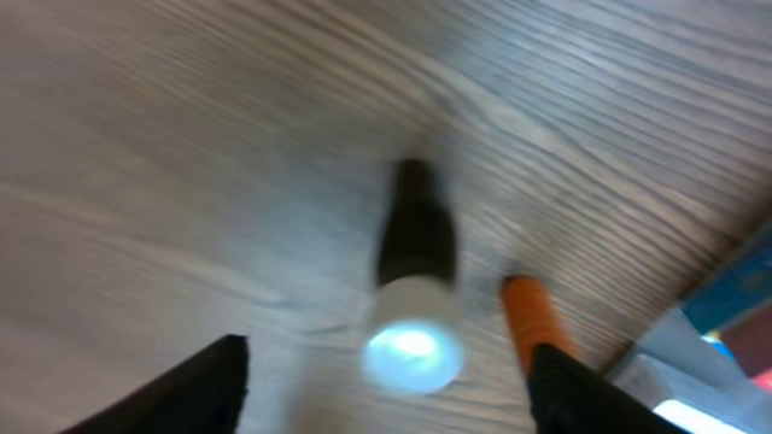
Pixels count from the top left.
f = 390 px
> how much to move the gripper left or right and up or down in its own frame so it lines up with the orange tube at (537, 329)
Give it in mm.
Right 73 millimeters and down 59 millimeters
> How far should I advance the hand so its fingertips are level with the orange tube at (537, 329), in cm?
Approximately 7.4 centimeters
